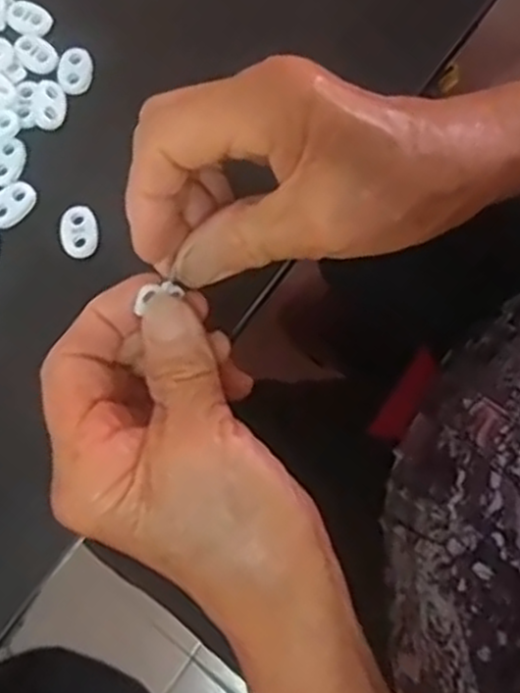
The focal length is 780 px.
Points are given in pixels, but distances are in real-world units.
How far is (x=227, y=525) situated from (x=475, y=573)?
0.502 feet

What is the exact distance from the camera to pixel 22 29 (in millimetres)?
346

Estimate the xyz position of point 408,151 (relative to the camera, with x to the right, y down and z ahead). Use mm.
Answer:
(46, -61, 234)

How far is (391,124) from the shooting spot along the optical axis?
23.4cm

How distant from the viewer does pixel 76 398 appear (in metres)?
0.247

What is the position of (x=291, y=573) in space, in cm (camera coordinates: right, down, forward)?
(0.9, 6.6, 24.8)

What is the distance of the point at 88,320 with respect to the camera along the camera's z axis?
260mm

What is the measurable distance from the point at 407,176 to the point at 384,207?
0.012 meters

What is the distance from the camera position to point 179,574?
24.5cm

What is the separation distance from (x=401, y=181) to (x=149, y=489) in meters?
0.119

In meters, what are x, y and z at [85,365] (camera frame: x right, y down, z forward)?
(-0.056, 0.005, 0.254)

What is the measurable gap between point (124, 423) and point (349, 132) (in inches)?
4.46

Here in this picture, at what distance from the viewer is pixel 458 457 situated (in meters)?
0.384

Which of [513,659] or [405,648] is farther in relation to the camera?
[405,648]

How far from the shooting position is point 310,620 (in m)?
0.251

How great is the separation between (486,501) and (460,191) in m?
0.161

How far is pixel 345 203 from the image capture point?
23.5cm

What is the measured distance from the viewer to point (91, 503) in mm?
237

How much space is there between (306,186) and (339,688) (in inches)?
6.09
